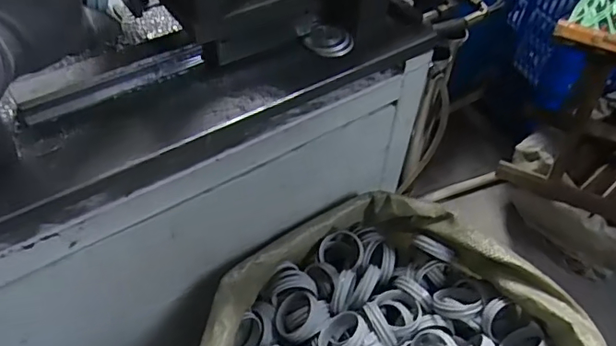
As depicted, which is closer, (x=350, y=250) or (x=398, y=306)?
(x=398, y=306)

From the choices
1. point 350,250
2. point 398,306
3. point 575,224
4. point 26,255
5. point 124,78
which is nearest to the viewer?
point 26,255

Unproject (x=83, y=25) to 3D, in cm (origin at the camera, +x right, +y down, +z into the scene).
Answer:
(-15.5, -10.2, 35.7)

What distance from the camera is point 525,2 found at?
1.085 metres

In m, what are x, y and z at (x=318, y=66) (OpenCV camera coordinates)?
(0.011, -0.107, 0.520)

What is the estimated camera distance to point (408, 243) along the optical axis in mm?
717

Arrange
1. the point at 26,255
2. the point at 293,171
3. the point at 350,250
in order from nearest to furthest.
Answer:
1. the point at 26,255
2. the point at 293,171
3. the point at 350,250

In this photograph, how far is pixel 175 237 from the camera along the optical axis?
0.523 m

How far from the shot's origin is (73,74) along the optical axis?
0.448m

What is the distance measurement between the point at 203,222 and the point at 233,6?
217 mm

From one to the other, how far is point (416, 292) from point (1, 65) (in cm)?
51.7

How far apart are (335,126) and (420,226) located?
0.625 ft

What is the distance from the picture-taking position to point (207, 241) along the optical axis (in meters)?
0.554

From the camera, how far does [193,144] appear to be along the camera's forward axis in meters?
0.460

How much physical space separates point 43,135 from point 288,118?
222 millimetres

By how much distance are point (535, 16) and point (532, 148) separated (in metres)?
0.286

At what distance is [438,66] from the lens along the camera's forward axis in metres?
0.845

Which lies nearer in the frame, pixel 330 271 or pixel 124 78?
pixel 124 78

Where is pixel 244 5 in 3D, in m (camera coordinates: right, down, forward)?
(-0.056, -0.150, 0.463)

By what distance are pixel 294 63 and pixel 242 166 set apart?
118mm

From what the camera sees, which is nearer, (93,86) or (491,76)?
(93,86)

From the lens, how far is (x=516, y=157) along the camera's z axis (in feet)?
3.401

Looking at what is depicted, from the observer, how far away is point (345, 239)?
28.55 inches
